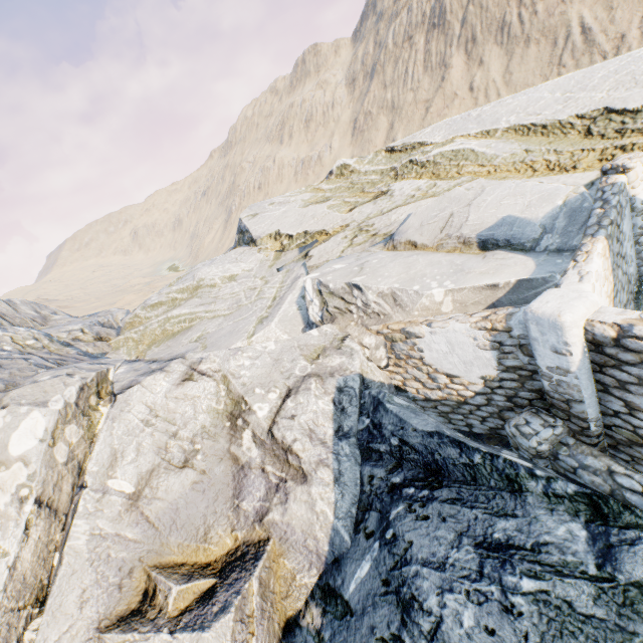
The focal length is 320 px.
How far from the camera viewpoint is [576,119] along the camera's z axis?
11.4 m

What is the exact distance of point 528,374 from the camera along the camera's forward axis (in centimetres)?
545

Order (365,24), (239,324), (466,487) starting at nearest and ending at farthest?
(466,487) → (239,324) → (365,24)

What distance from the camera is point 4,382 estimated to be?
23.9ft

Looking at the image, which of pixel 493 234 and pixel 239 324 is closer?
pixel 493 234

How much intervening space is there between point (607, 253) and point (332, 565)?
23.2 ft

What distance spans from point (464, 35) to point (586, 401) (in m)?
56.1

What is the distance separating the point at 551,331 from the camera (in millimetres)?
4504

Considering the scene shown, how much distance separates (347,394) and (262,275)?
7968mm

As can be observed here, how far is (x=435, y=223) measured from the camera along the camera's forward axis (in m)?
8.95

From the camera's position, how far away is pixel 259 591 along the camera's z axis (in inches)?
182

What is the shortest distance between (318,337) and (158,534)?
4567 mm

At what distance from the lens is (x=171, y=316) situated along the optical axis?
1348 cm

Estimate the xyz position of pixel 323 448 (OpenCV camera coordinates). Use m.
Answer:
(0.03, 2.17, 5.50)

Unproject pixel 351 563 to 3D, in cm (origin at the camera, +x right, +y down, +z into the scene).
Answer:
(42, 342, 455)

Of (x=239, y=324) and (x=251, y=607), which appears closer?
(x=251, y=607)

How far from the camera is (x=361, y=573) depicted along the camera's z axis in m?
4.36

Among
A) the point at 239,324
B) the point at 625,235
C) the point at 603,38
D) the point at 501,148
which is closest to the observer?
the point at 625,235

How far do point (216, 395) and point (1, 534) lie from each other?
374 cm

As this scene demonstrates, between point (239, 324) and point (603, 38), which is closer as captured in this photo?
point (239, 324)

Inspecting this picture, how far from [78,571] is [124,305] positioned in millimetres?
49325

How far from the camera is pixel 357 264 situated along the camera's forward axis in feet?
26.1

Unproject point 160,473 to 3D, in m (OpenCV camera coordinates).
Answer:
(-2.88, 2.71, 5.73)
